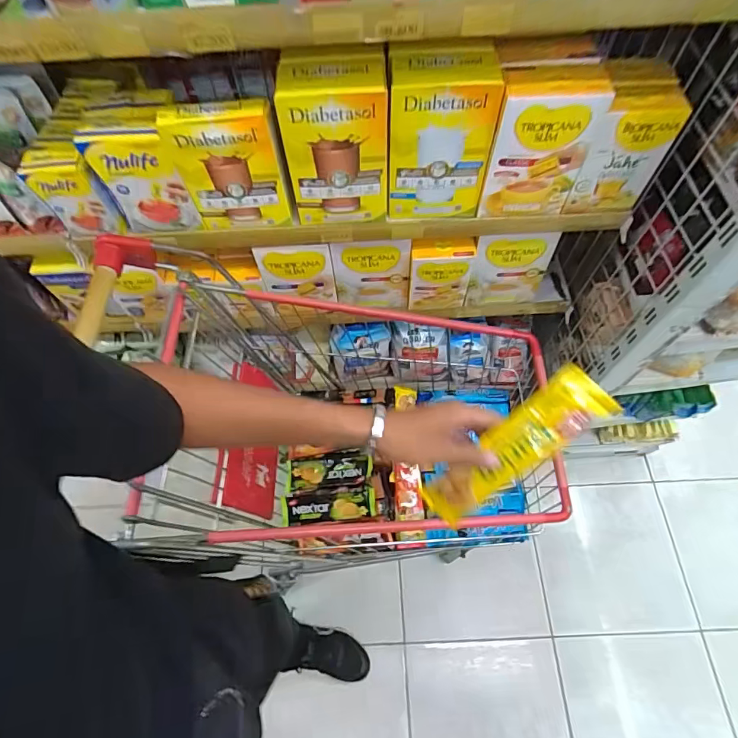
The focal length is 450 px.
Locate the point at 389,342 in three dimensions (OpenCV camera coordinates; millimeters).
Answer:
(48, -62, 1045)

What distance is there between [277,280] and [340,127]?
1.041ft

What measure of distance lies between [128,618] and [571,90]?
27.18 inches

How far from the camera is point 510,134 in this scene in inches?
23.07

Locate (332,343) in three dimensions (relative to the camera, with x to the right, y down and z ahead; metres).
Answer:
(-0.082, -0.058, 1.022)

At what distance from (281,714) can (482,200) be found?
4.088 feet

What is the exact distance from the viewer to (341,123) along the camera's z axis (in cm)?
57.0

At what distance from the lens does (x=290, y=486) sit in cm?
91.1

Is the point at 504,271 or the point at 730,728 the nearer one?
the point at 504,271

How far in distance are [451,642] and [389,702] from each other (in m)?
0.21

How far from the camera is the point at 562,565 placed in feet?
4.22

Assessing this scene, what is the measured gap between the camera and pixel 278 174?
0.64 meters

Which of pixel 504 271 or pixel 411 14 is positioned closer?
pixel 411 14

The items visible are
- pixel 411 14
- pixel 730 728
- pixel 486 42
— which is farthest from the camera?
pixel 730 728

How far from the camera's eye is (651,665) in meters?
1.14

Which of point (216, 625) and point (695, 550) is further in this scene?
point (695, 550)

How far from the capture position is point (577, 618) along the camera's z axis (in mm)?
1214

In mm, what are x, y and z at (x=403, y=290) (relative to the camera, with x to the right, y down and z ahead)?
(67, -152, 866)

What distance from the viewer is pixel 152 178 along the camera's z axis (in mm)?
627

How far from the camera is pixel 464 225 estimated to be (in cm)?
72.4

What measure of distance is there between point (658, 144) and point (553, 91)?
0.18m

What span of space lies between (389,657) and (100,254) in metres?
1.13

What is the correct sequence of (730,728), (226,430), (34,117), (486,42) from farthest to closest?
(730,728), (34,117), (486,42), (226,430)
